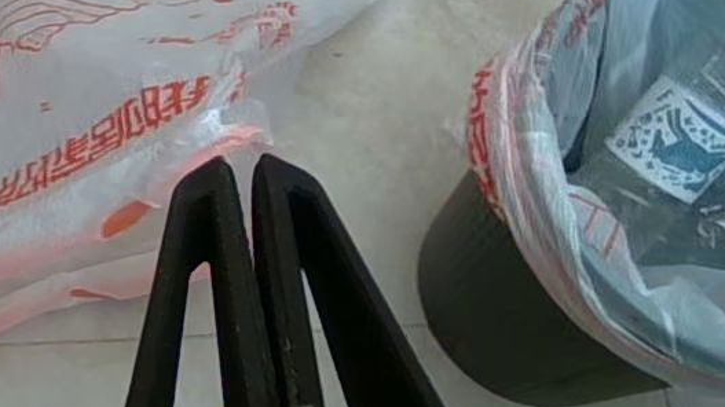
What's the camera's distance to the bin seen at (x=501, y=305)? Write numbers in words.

twenty-five inches

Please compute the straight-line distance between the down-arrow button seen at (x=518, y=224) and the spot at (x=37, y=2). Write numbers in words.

not in this picture

